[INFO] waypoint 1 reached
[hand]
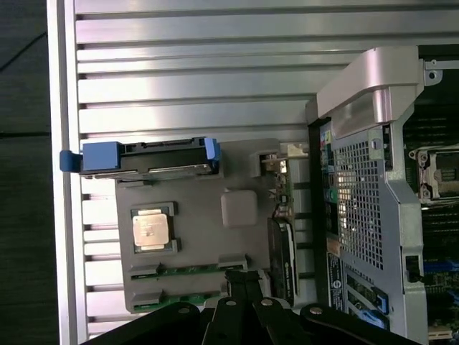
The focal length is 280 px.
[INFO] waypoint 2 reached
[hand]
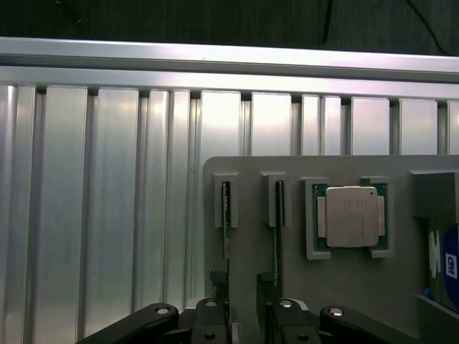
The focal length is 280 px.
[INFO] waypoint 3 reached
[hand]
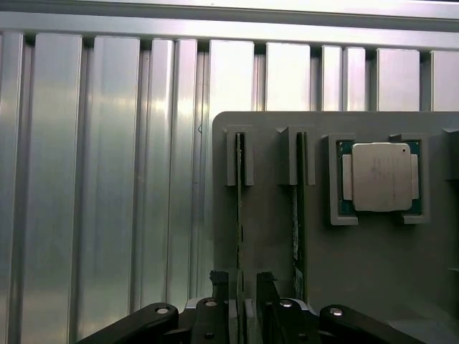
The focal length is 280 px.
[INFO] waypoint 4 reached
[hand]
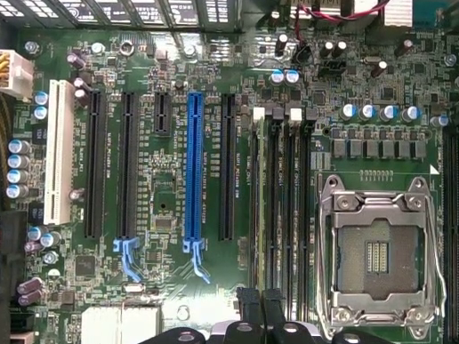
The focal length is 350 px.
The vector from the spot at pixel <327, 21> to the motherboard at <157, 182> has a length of 146 millimetres.
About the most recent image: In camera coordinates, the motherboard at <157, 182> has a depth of 222 millimetres.
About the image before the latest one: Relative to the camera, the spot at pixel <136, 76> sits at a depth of 194 millimetres.
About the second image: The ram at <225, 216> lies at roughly 187 millimetres from the camera.
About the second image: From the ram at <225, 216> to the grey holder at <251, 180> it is 39 millimetres.
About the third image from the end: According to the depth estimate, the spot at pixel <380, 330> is 89 millimetres from the camera.
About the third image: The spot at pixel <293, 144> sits 166 millimetres from the camera.
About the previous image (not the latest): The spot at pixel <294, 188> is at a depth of 176 millimetres.
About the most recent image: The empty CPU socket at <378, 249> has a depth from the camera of 217 millimetres.
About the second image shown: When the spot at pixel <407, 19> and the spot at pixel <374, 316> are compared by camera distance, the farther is the spot at pixel <407, 19>.
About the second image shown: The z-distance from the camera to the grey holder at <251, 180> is 212 millimetres.
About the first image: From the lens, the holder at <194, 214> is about 363 millimetres away.
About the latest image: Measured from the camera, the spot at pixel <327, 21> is 214 millimetres away.
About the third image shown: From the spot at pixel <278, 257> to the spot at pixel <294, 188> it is 47 millimetres.
